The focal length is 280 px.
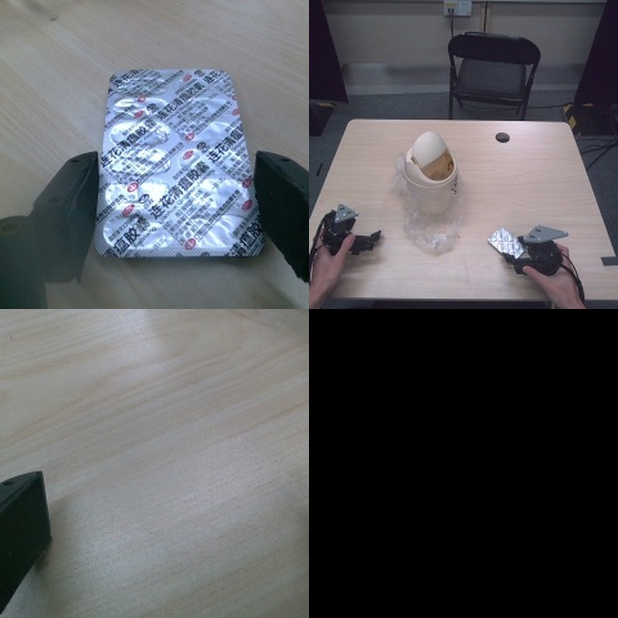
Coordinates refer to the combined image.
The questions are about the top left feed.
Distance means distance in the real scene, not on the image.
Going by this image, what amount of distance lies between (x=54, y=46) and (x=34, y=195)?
3.66 inches

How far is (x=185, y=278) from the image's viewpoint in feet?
0.323

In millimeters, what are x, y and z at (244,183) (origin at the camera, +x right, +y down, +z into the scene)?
(30, 10, 93)

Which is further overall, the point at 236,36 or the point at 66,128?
the point at 236,36

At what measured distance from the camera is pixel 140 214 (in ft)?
0.289

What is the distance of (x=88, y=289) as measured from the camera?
0.099 meters

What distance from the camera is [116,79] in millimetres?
130

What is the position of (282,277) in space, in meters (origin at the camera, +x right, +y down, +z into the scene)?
(0.045, 0.043, 0.098)

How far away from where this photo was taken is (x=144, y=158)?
97 mm

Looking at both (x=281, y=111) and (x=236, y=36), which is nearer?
(x=281, y=111)

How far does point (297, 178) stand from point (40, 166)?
0.335ft

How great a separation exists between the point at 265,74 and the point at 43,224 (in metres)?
0.129

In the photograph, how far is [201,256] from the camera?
3.40 inches

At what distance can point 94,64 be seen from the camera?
15.4 centimetres

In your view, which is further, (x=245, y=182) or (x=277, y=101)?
(x=277, y=101)

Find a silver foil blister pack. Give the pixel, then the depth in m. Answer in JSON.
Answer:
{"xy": [171, 129], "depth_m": 0.102}

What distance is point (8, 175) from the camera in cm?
12.3

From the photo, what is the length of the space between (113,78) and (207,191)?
0.073 meters
